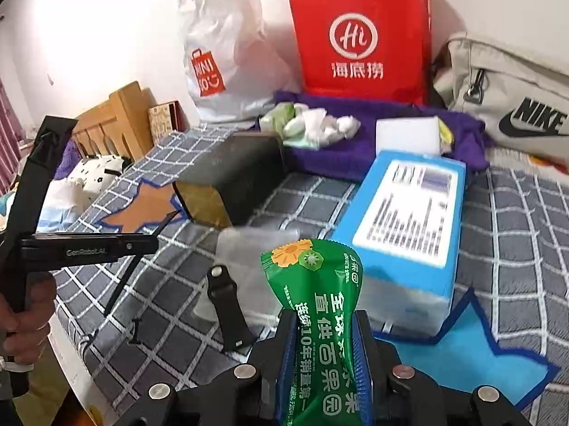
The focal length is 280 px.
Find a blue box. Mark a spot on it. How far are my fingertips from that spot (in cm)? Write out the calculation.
Where the fingertips would meet: at (326, 324), depth ≈ 12.9 cm
Blue box: at (400, 221), depth ≈ 19.6 cm
Forward = object depth - fingertip depth = 19.6 - 12.9 = 6.7 cm
Right of the fingertips ≈ 5.4 cm
Down from the fingertips ≈ -5.5 cm
Straight-line distance = √(forward² + right² + down²) = √(6.7² + 5.4² + (-5.5)²) = 10.2 cm
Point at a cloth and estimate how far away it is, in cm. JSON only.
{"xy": [347, 159], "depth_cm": 31.0}
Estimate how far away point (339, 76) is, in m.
0.443
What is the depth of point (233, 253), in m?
0.274
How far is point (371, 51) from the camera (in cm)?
38.3
